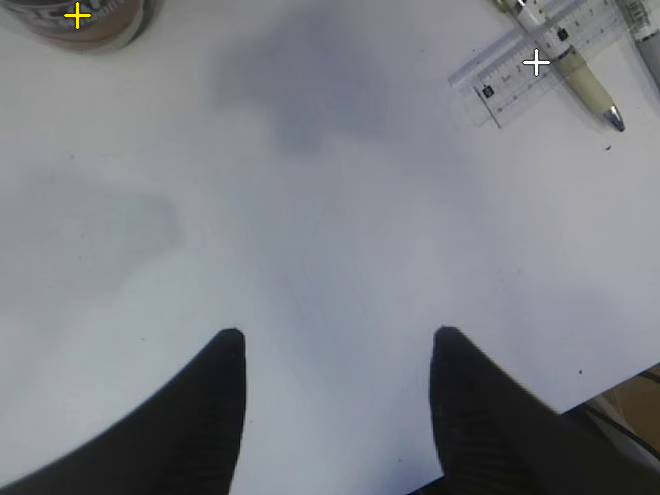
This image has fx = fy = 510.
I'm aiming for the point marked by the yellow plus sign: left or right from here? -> Left
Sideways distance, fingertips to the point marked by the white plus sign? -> 4.1 inches right
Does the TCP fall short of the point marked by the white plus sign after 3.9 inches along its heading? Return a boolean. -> True
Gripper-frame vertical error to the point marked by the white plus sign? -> 2.3 inches up
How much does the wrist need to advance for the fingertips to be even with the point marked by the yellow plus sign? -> 3.7 inches
